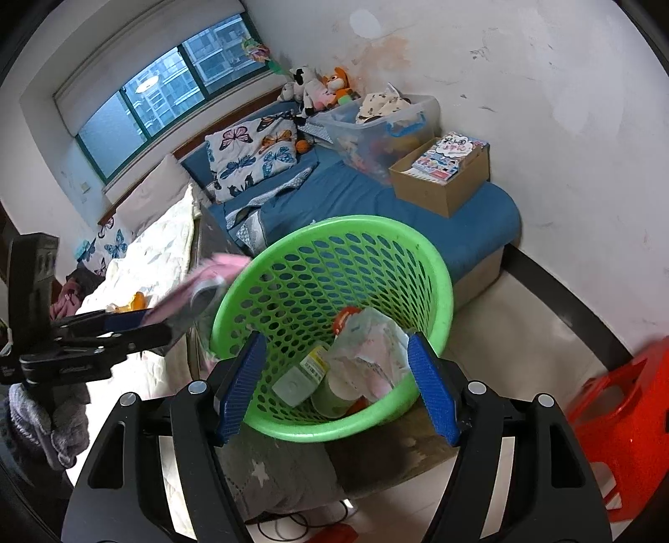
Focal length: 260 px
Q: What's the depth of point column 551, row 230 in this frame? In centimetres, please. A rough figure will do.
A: 55 cm.
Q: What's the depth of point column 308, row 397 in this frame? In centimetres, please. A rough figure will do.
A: 28 cm.
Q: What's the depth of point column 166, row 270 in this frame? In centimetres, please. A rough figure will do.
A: 37 cm.
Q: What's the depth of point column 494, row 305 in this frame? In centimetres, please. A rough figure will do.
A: 78 cm.
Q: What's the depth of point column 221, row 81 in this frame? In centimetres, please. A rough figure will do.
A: 174 cm.
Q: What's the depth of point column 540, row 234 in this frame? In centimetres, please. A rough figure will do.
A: 60 cm.
